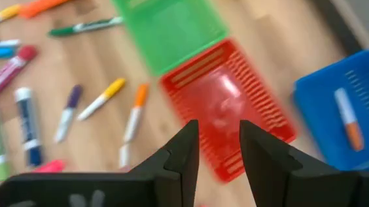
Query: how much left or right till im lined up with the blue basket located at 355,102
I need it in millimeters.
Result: 220 millimeters right, approximately.
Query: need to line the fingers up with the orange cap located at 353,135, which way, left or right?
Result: Right, as far as I can tell.
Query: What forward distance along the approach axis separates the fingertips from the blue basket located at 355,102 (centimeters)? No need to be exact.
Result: Estimated 19 centimeters.
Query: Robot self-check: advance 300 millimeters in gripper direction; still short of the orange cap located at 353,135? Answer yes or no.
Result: No
